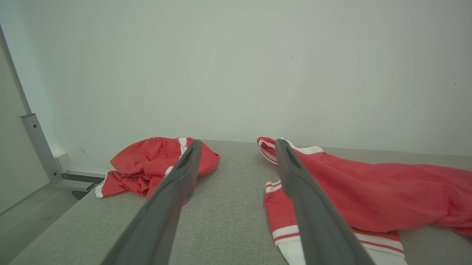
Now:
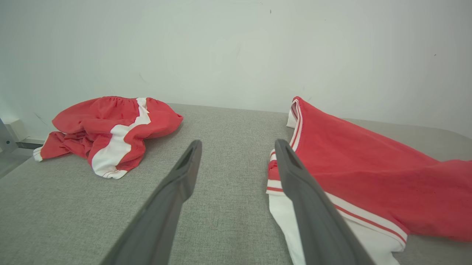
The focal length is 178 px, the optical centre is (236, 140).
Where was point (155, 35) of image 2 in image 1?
[189, 81]
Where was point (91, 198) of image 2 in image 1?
hidden
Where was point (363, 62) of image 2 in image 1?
[382, 95]
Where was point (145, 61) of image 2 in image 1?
[179, 102]
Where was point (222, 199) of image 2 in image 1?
[265, 236]
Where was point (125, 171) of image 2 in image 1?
hidden
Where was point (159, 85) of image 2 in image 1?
[190, 122]
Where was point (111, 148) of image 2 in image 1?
hidden
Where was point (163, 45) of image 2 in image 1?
[196, 88]
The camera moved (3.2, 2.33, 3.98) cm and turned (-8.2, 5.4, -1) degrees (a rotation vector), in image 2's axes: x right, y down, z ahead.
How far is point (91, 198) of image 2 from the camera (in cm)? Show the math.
Same point in image 1: hidden, so can't triangulate
Depth ≈ 21.2 cm
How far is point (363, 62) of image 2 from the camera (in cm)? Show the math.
Same point in image 1: (382, 95)
Lens distortion: too large to triangulate
Depth ≈ 57.2 cm
